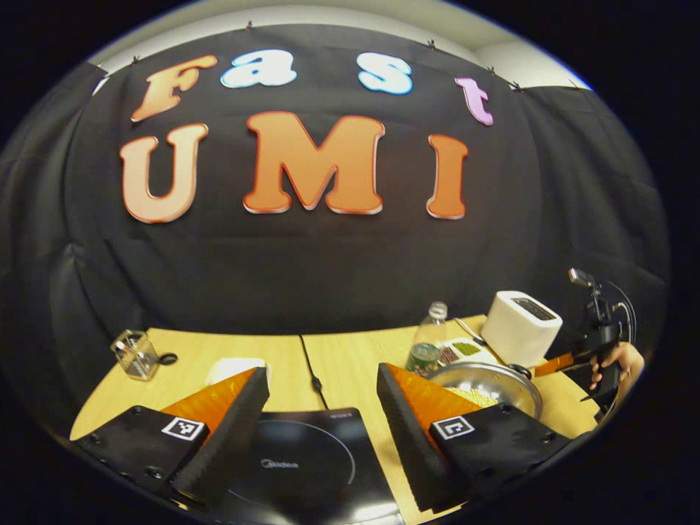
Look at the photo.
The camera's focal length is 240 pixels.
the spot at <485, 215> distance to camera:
67.6 centimeters
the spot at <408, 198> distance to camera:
58.9 centimeters
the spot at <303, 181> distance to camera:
51.7 centimeters
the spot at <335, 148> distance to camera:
51.5 centimeters
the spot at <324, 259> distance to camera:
58.3 centimeters
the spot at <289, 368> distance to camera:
46.7 centimeters
